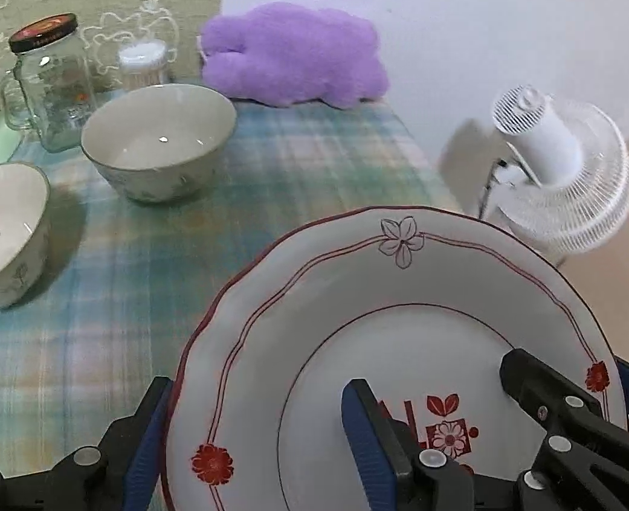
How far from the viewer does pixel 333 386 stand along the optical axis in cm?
12.8

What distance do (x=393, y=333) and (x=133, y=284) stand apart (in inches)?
7.64

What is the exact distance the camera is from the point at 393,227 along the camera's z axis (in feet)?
0.47

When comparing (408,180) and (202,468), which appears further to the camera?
(408,180)

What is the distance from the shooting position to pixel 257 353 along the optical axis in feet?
0.38

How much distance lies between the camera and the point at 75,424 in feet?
0.59

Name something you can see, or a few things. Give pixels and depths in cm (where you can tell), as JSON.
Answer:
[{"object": "swab holder", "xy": [145, 63], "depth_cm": 33.2}, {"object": "checked tablecloth", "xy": [257, 157], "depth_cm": 35.3}, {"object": "purple plush toy", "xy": [293, 54], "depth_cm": 37.5}, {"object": "glass jar", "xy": [48, 78]}]

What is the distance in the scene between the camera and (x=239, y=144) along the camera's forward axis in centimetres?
36.2

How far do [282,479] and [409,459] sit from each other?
0.05m

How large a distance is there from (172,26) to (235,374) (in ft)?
1.47

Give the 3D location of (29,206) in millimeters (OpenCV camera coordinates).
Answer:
(-211, -43, 218)

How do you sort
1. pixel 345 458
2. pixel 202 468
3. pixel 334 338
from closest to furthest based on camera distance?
pixel 202 468, pixel 345 458, pixel 334 338

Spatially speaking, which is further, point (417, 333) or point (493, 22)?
point (493, 22)

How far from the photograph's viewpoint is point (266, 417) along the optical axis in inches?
4.35

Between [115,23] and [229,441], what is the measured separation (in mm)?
475

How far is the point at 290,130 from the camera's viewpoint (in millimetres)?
390

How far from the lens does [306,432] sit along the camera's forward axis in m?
0.12

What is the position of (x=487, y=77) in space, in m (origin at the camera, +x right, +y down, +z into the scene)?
(0.322, -0.322, 0.565)
